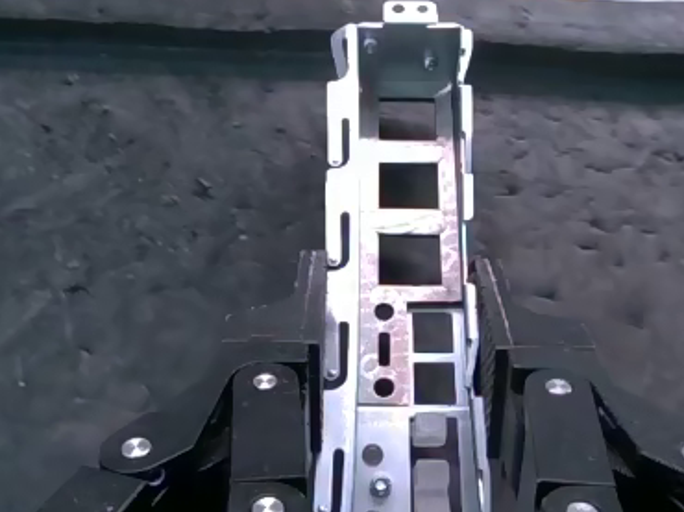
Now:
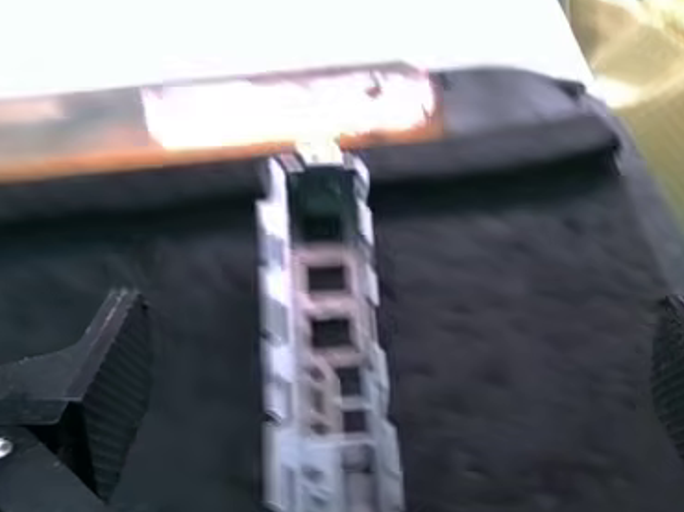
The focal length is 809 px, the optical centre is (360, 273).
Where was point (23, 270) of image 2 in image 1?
[56, 87]
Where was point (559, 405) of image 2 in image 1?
out of view
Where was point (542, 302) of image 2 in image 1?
out of view
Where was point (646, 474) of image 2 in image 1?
out of view
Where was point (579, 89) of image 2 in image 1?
out of view
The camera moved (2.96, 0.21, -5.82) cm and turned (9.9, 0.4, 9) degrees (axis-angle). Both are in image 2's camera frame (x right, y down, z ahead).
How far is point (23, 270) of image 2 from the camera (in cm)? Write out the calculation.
Same point in image 1: (56, 87)
Lens distortion: small
Without the rotation = (56, 87) rotated by (-9.9, -0.4, -9) degrees = (41, 278)
Disparity in x = 41 - 23 = 18 px
Pixels from centre = 41 - 360 = -319 px
Depth = (focal length * move right - pixels from centre * move ahead) / disparity = (809 * 2.96 - (-319) * (-5.82)) / 18 = (2394.64 - 1856.58) / 18 = 538.06 / 18 = 29.9 cm
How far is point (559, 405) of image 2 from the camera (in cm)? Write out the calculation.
Same point in image 1: out of view, so can't triangulate
Estimated depth ~ 26.4 cm
